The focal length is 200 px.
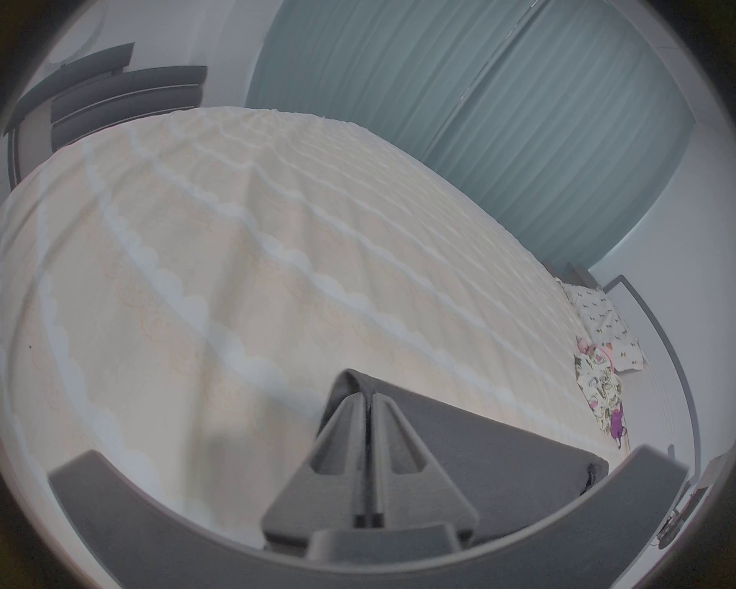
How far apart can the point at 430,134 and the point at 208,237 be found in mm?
1492

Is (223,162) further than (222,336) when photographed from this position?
Yes

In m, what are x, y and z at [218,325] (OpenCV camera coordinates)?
(-0.079, 0.017, 0.090)

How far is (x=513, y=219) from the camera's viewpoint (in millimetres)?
1217

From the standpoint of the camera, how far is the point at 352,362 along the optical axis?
11.7 centimetres

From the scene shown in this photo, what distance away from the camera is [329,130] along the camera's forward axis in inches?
20.19

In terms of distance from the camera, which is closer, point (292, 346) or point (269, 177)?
point (292, 346)

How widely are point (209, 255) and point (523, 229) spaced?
177.5 cm

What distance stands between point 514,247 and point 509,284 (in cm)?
53.9

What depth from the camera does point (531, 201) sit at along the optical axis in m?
1.087

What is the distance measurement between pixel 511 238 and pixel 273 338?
3.835 feet

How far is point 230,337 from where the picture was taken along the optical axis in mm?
91

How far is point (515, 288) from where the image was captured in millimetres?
372

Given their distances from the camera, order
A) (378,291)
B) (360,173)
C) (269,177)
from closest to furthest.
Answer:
(378,291)
(269,177)
(360,173)

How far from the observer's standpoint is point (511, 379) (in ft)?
0.593

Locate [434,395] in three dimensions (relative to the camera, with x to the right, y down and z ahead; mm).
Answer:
(47, 71, 128)

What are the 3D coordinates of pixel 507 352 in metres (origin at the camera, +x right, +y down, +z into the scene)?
(0.172, 0.071, 0.208)

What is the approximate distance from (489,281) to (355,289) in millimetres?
268

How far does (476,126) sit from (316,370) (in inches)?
62.02

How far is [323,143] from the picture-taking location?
14.81 inches

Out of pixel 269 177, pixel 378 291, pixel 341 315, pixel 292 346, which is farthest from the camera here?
pixel 269 177

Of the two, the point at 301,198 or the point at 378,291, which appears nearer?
the point at 378,291

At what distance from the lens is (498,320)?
24.2 cm
